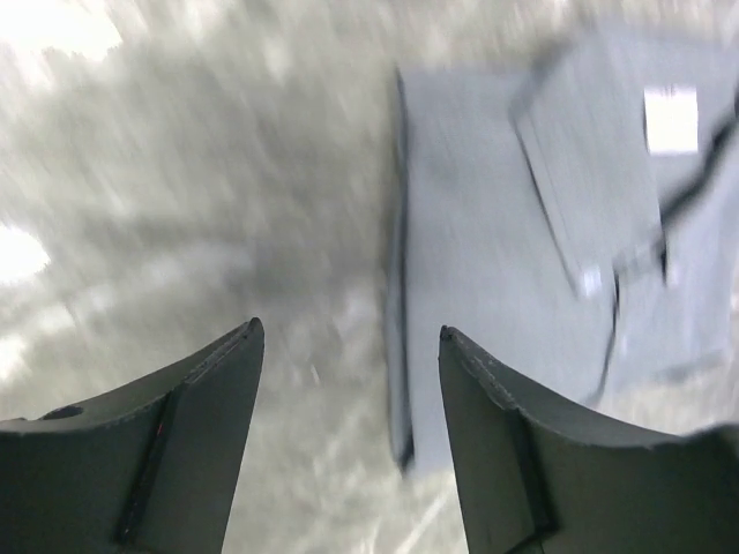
Taking 0.3 m as the threshold, is the spot at 259,140 beyond it from the camera? Reply YES or NO.

NO.

what is distance between the spot at 461,234 and the spot at 634,36

My estimate is 0.137 m.

Let me know the depth of the spot at 178,411.

Close to 0.085 m.

